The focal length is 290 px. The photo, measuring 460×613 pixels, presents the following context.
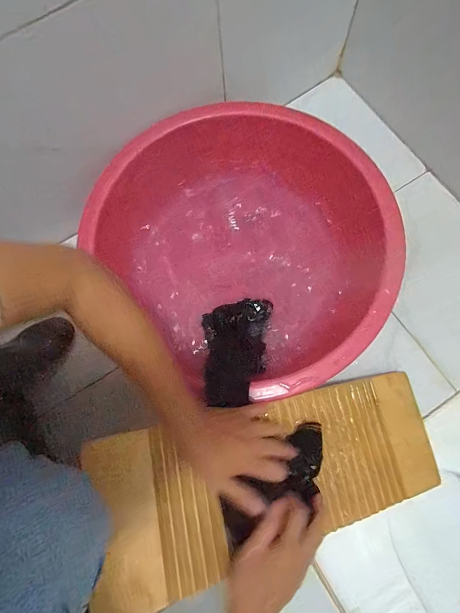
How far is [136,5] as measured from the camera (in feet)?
1.33

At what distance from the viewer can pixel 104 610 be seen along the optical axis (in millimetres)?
316

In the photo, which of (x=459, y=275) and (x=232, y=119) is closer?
(x=232, y=119)

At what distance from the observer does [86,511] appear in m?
0.24

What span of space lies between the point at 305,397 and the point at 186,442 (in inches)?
8.46

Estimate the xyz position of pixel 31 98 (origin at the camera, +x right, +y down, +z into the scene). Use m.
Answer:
(-0.288, -0.301, 0.436)

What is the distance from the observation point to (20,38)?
0.36 m

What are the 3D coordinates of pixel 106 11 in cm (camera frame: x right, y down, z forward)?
(-15.8, -37.8, 38.9)

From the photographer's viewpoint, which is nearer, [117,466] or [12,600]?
[12,600]

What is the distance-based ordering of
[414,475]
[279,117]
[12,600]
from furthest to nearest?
[279,117] > [414,475] > [12,600]

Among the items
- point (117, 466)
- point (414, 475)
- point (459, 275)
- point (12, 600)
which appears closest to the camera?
point (12, 600)

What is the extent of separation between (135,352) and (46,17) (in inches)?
15.97

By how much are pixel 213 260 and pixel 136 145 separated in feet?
0.82

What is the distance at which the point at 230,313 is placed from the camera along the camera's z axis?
562 mm

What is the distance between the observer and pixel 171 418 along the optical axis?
0.35 metres

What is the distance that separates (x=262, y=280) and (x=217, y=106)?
1.082ft

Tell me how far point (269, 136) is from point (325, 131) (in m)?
0.10

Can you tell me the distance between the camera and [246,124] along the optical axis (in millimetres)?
562

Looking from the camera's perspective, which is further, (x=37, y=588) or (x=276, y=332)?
(x=276, y=332)

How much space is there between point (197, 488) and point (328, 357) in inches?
10.05

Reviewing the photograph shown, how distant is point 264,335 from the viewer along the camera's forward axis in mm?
535

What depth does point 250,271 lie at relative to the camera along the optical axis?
60.5cm

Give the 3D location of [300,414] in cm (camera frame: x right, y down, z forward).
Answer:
(11.1, 16.9, 45.2)
